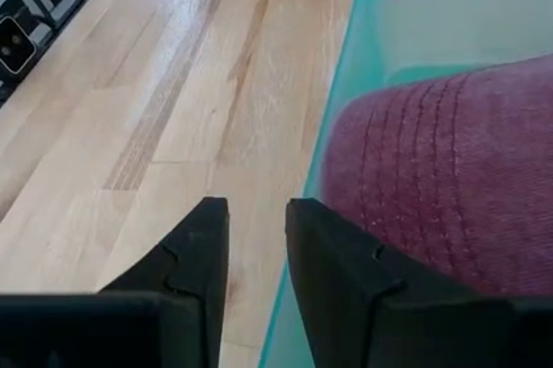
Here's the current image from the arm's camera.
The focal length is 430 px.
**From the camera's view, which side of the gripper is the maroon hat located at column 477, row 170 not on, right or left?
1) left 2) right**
1)

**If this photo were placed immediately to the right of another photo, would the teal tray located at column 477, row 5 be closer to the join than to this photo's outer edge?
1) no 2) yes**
1)

